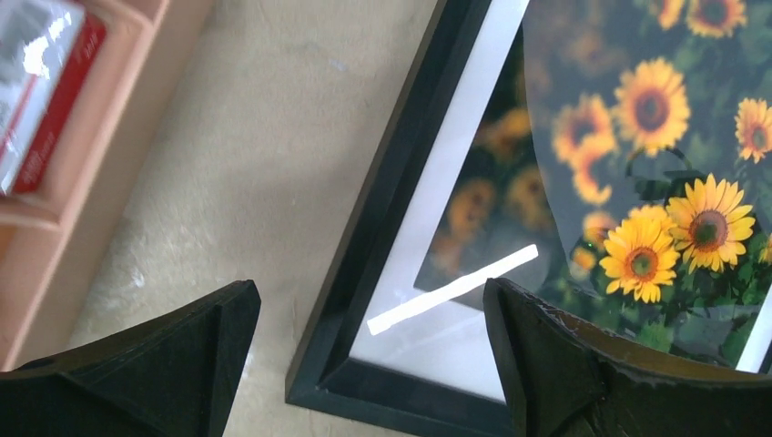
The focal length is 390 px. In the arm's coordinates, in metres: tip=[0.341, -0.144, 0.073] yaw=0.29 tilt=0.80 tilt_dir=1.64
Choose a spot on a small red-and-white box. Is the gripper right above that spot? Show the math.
Small red-and-white box: pixel (52, 34)
Spot straight below the gripper: (355, 268)
Error right in the picture ≈ -0.107 m
Error up in the picture ≈ 0.088 m
Picture right, in the arm's axes = (cos(yaw), sin(yaw)) = (cos(0.29), sin(0.29)) = (0.958, 0.286)
Picture up, in the arm's axes = (-sin(yaw), cos(yaw)) = (-0.286, 0.958)
Move = error right · picture right + error up · picture up = -0.107 · (0.958, 0.286) + 0.088 · (-0.286, 0.958) = (-0.128, 0.054) m
Goal = tip + move = (0.341, -0.144) + (-0.128, 0.054) = (0.213, -0.090) m
Length of the move = √((-0.128)² + 0.054²) = 0.139 m
Lined up (within 0.02 m)? 0.139 ≥ 0.02, so no
